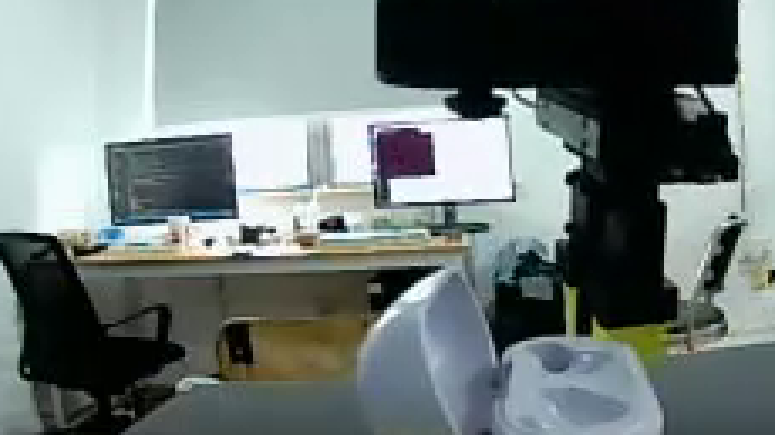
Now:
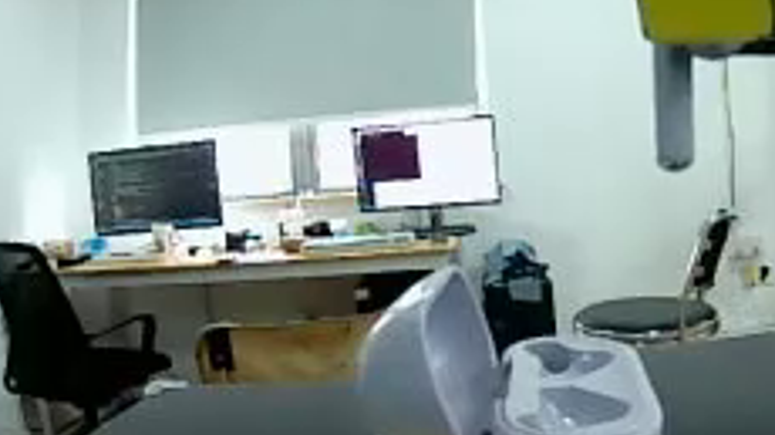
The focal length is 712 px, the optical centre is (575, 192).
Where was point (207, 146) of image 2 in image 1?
[224, 139]
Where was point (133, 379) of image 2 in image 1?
[147, 369]
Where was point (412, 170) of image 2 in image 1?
[427, 167]
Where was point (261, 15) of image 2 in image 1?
[278, 10]
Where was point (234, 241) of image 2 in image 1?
[249, 233]
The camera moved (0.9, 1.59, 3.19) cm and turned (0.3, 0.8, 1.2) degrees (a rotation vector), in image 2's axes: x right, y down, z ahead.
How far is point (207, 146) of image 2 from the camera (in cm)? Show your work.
Match in image 1: (224, 139)
Lens distortion: too large to triangulate
Depth ≈ 254.6 cm
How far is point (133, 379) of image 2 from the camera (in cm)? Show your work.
Match in image 1: (147, 369)
Lens distortion: too large to triangulate
Depth ≈ 187.0 cm
